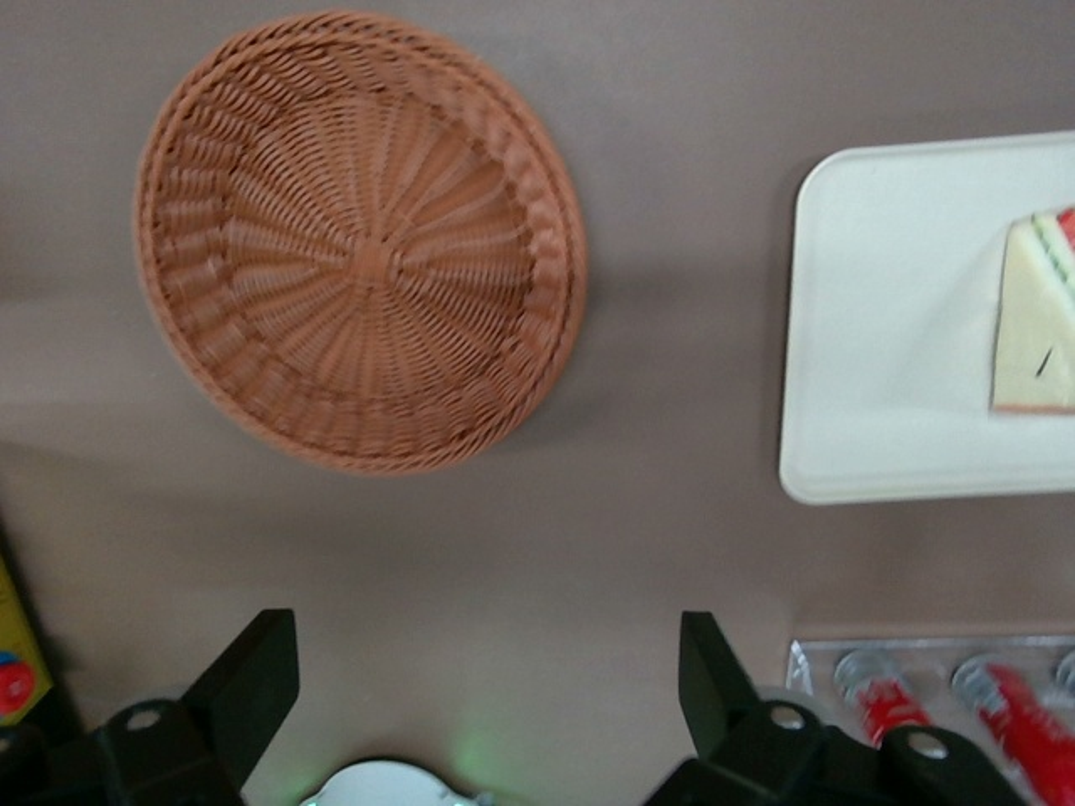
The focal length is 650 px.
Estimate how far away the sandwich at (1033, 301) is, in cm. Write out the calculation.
Physical size ≈ 14.8 cm
Opposite edges: (1033, 217), (1033, 412)
Size in pixels = 412 - 217 = 195 px
Depth = focal length × physical size / size in pixels = 650 × 14.8 / 195 = 49.3 cm
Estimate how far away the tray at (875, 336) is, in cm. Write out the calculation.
Physical size ≈ 27.1 cm
Opposite edges: (927, 145), (927, 497)
Size in pixels = 497 - 145 = 352 px
Depth = focal length × physical size / size in pixels = 650 × 27.1 / 352 = 50.0 cm
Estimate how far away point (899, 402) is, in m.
0.499
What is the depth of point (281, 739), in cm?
65.3
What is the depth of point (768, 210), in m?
0.452
